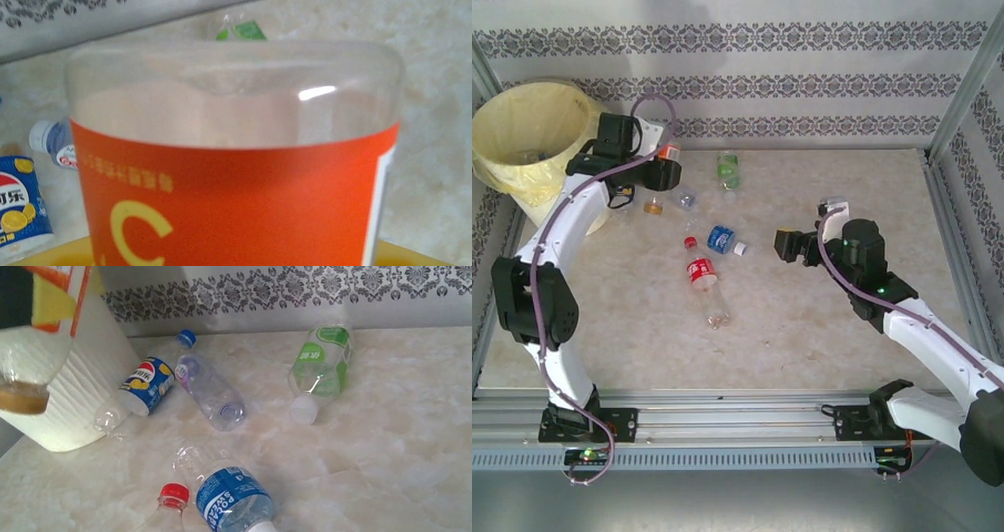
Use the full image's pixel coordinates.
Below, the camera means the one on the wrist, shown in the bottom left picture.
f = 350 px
Prompt: What length does the blue-and-red-labelled bottle at pixel (x=148, y=385) have? [cm] No need to be exact.
Response: Judging from the image, the blue-and-red-labelled bottle at pixel (x=148, y=385) is about 9cm long.

Prompt: What width must the gripper clear to close on the blue-and-red-labelled bottle at pixel (x=148, y=385)? [cm] No need to be exact.
Response: The estimated width of the blue-and-red-labelled bottle at pixel (x=148, y=385) is 6cm.

Prompt: The green-labelled bottle at pixel (x=321, y=363) or the blue-and-red-labelled bottle at pixel (x=148, y=385), which one's closer?
Response: Of the blue-and-red-labelled bottle at pixel (x=148, y=385) and the green-labelled bottle at pixel (x=321, y=363), the camera is closer to the green-labelled bottle.

